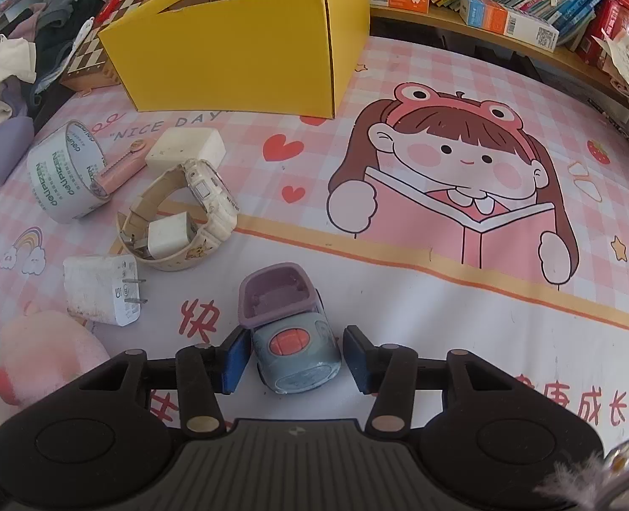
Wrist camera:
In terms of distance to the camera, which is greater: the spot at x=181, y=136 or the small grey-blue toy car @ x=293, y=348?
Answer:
the spot at x=181, y=136
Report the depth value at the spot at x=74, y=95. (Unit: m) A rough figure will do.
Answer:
roughly 0.38 m
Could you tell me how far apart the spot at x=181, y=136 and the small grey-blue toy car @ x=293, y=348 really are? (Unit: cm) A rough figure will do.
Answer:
roughly 20 cm
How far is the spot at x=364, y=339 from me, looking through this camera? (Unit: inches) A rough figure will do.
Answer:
roughly 5 in
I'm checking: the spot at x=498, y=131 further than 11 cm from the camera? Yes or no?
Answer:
yes
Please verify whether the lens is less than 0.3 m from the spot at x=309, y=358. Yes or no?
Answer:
yes
